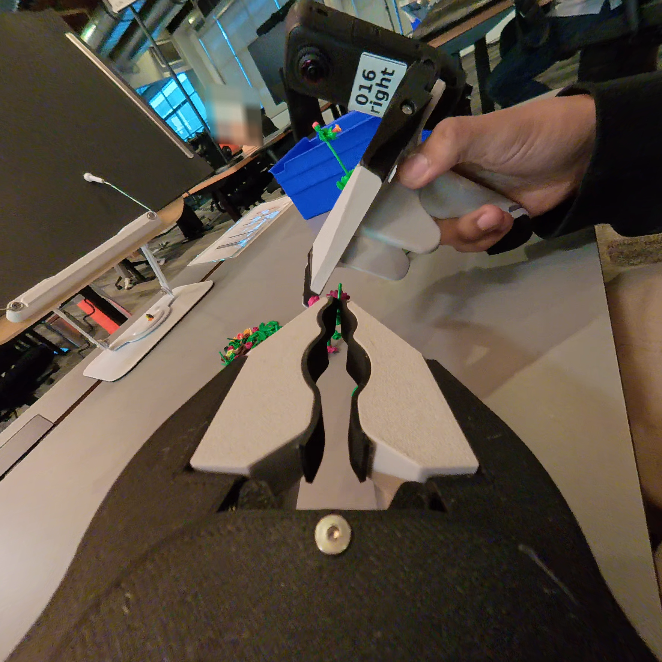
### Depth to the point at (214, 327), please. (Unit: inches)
Approximately 16.4 in.

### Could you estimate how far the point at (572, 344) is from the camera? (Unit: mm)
Approximately 171 mm.

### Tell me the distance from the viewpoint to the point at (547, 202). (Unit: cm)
Approximately 19.1 cm.

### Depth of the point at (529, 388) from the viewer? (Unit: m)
Approximately 0.165 m.

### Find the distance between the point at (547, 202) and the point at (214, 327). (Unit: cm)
Approximately 38.2 cm.

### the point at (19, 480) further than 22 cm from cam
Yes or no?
Yes.

